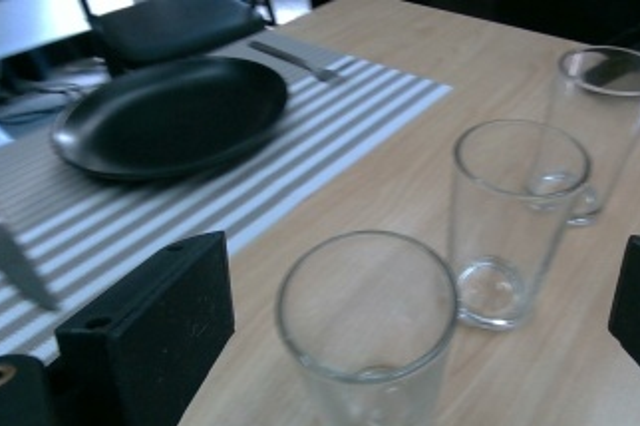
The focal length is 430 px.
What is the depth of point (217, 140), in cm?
40.0
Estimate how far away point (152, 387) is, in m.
0.068
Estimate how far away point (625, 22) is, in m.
0.574
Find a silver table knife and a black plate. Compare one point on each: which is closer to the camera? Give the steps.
Silver table knife: pixel (8, 255), depth ≈ 31.4 cm
Black plate: pixel (183, 114), depth ≈ 43.1 cm
Comparison: 31.4 < 43.1
Closer: silver table knife
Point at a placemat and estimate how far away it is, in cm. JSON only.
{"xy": [90, 223], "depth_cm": 33.8}
